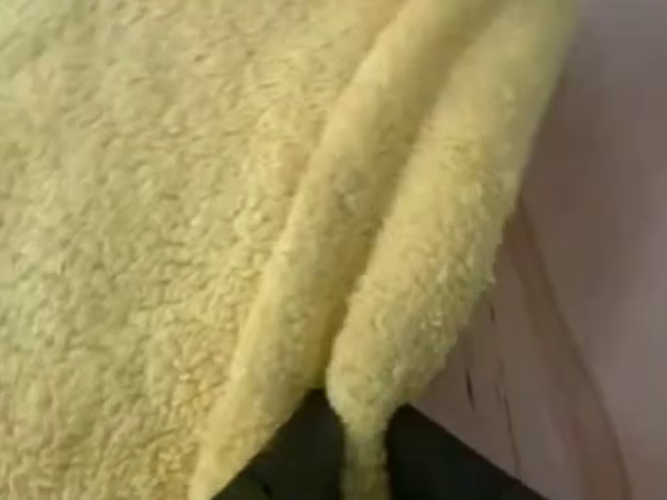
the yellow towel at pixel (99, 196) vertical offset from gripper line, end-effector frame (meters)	up: 0.038
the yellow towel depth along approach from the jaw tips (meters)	0.013
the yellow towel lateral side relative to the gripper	left
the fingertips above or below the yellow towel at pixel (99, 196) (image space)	below
